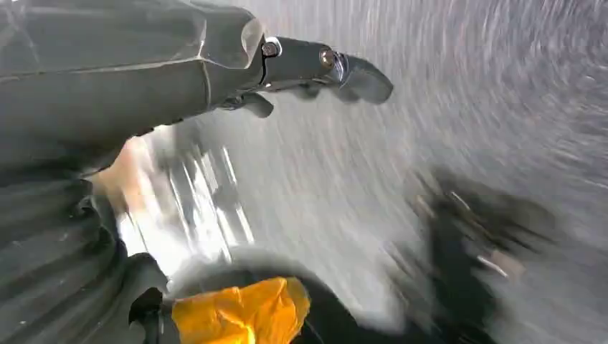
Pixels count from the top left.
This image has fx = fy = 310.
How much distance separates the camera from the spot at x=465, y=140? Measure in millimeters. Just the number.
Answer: 544
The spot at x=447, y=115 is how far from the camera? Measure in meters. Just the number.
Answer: 0.554
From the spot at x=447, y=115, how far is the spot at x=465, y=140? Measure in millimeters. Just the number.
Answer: 54
